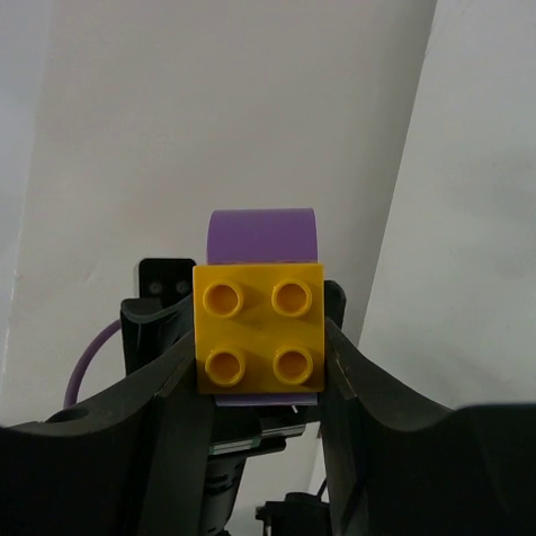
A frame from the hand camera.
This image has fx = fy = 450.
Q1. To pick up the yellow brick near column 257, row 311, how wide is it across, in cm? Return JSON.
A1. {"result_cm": 3.2}

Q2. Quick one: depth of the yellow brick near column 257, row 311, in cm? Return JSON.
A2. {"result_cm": 11.0}

